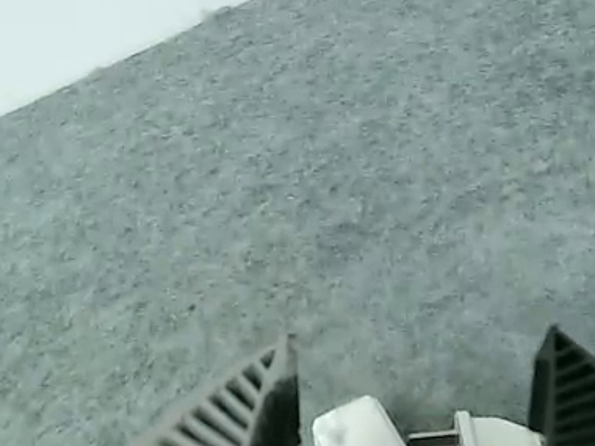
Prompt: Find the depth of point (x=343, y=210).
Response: 30.0 centimeters

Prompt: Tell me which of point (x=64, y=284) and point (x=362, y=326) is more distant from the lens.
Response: Point (x=64, y=284)

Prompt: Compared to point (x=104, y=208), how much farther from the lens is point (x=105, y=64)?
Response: 9.7 centimeters

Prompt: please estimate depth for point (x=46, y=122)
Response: 42.4 centimeters

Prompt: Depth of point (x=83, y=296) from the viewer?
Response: 31.3 centimeters

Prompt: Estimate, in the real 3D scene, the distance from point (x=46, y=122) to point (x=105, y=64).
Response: 5.4 centimeters

